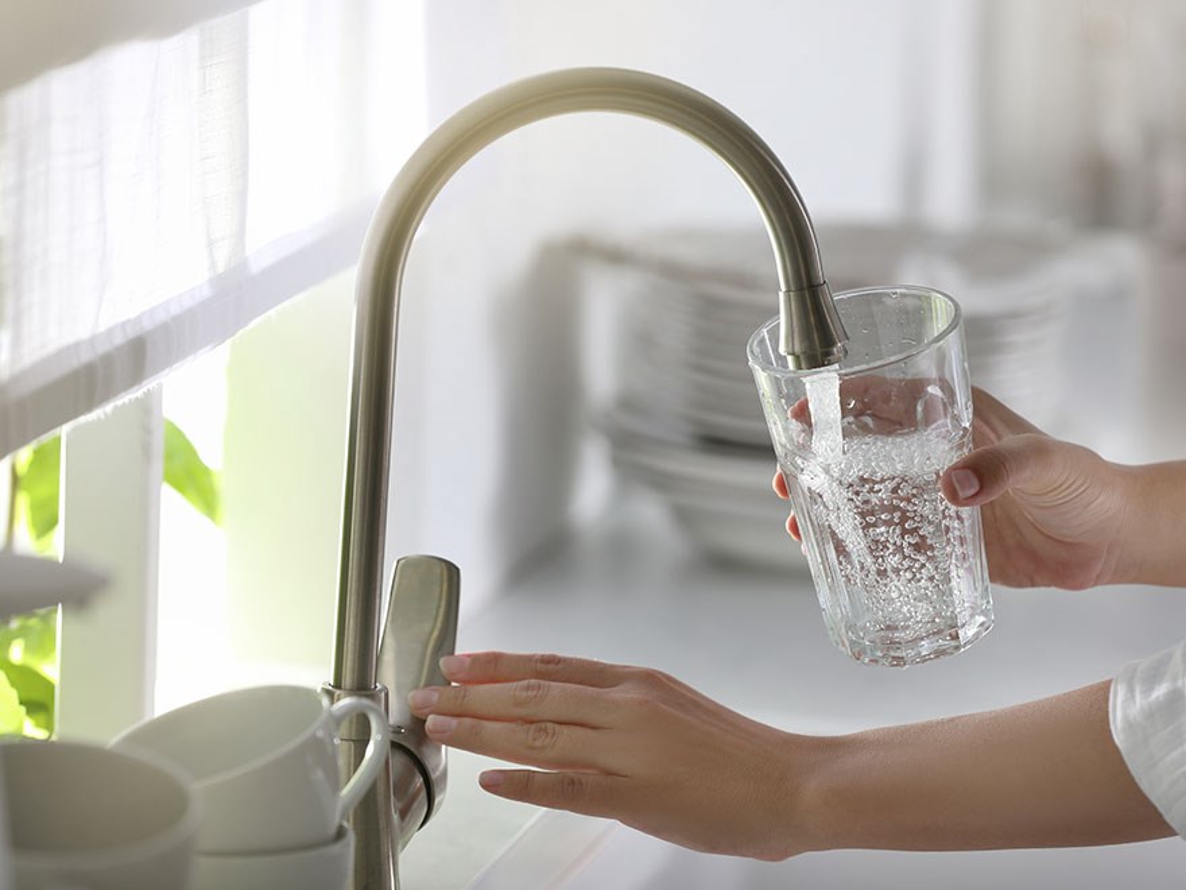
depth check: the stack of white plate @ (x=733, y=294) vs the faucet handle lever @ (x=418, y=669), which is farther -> The stack of white plate
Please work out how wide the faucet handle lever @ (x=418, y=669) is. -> 2.8 centimetres
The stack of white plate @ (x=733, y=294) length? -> 30.3 centimetres
